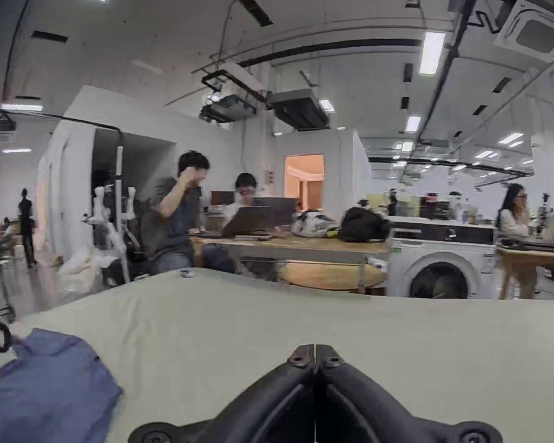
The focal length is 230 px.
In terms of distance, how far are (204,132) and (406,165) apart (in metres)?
6.448

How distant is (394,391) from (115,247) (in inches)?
119.35

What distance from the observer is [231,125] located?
621.5 cm

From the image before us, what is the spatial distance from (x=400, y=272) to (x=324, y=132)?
5676mm

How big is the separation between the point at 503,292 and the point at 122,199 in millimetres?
3702

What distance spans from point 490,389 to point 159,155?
5.792 m

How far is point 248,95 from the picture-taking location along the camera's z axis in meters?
5.570

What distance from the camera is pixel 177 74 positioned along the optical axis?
503.8cm

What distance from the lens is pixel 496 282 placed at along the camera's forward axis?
31.36 inches

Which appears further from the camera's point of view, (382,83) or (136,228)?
(382,83)

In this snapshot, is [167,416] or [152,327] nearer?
[167,416]

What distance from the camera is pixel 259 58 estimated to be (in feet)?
11.806

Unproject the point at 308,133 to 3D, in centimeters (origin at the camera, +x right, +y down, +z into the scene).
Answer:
(81.4, -246.9, 612.4)

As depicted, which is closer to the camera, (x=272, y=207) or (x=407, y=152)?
(x=272, y=207)

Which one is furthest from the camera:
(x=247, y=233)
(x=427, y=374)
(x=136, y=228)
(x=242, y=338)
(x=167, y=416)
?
(x=136, y=228)

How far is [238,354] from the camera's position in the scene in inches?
17.70

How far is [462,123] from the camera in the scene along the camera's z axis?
586.4 centimetres

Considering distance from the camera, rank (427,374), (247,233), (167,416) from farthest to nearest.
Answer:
(247,233)
(427,374)
(167,416)

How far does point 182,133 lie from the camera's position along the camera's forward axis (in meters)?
4.746

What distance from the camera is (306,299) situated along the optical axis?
78.7 centimetres

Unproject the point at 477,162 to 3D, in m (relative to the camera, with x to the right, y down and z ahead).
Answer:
(7.060, -2.421, 5.987)

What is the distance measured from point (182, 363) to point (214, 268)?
105.7 cm

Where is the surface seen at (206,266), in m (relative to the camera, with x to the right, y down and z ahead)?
(-0.474, 0.290, 1.468)
